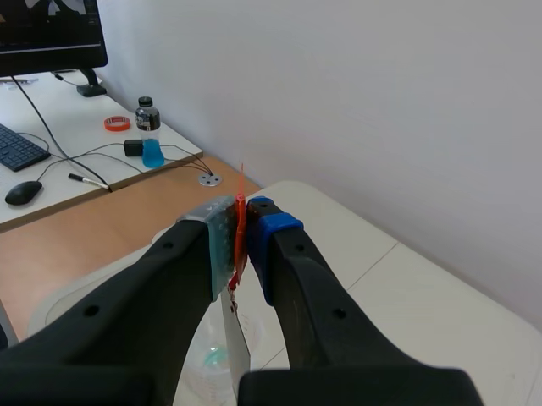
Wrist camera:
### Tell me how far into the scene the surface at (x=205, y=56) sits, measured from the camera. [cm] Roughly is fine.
101 cm.

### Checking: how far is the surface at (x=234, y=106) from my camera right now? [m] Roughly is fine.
1.01 m.

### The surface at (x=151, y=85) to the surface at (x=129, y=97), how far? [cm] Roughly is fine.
26 cm.

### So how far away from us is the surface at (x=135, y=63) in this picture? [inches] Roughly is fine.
53 in.

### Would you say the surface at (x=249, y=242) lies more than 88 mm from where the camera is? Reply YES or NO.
YES.

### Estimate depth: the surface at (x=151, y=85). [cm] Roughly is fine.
133 cm.

